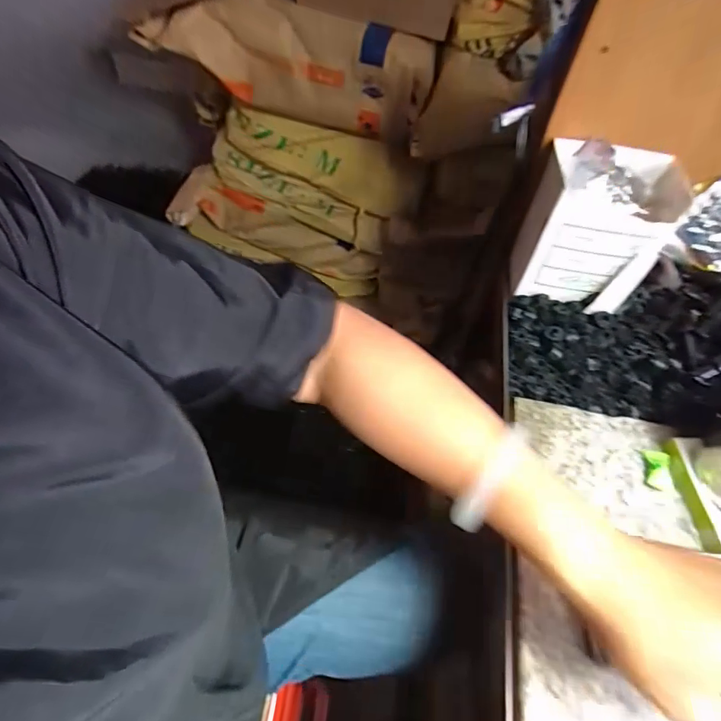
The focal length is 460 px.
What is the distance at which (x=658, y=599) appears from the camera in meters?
0.210

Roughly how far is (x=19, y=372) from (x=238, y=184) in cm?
107.2

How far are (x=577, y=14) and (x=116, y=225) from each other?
39.9 cm

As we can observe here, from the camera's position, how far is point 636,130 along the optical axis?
0.420 m

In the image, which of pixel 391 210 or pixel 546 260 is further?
pixel 391 210

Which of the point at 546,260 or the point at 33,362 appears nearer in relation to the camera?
the point at 33,362

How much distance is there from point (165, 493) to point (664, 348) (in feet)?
1.495

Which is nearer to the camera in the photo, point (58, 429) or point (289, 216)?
point (58, 429)

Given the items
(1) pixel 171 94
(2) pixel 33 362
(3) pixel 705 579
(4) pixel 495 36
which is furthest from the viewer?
(1) pixel 171 94

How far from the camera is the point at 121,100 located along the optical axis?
140.0 cm

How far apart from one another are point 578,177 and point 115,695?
0.511 meters

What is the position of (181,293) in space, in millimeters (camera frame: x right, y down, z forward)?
(-88, -34, 229)

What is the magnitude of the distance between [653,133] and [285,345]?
0.426 m

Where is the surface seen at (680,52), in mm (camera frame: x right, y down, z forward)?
(268, -259, 348)

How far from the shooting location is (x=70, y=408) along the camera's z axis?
196 millimetres

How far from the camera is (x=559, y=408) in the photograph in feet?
1.355

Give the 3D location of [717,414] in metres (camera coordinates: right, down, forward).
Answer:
(0.315, 0.047, 0.384)

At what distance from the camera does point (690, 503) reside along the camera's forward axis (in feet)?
1.190

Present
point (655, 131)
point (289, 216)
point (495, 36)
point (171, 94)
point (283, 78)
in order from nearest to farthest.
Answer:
point (655, 131)
point (495, 36)
point (283, 78)
point (289, 216)
point (171, 94)

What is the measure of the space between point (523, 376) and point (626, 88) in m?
0.280

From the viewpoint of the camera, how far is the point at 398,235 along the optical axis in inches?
41.66

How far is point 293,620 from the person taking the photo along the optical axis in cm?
43.1

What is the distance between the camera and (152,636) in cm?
23.8
